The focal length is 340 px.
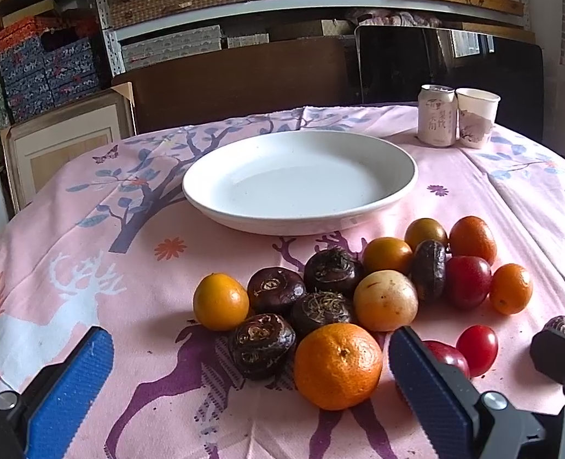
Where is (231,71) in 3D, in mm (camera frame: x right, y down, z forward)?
(-180, -586, 1144)

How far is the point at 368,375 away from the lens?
5.93 inches

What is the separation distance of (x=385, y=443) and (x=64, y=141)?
1407mm

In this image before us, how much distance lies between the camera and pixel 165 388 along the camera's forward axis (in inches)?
7.18

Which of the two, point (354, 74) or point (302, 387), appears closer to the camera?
point (302, 387)

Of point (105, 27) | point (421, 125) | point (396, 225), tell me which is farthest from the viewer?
point (105, 27)

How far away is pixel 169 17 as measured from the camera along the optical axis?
102.4 cm

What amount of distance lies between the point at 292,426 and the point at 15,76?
1.689 metres

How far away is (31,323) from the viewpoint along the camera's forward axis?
0.221 metres

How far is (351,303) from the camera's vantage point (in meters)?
0.216

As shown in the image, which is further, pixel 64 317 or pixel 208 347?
pixel 64 317

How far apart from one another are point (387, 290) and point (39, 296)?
295 millimetres

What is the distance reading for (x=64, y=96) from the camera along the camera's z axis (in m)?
1.148

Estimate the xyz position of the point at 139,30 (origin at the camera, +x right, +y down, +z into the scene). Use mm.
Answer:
(-520, -763, 1030)

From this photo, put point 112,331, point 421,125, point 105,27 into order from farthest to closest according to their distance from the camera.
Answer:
point 105,27
point 421,125
point 112,331

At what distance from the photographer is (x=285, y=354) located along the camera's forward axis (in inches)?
7.22

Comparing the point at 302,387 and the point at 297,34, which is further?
the point at 297,34

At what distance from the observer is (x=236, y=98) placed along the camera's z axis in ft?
3.890

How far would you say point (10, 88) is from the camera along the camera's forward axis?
1062 millimetres

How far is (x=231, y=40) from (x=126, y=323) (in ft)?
3.992

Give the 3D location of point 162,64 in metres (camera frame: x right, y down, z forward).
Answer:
(-0.441, -0.628, 1.107)

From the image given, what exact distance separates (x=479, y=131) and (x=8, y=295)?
0.643 metres

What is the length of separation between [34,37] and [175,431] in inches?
63.85
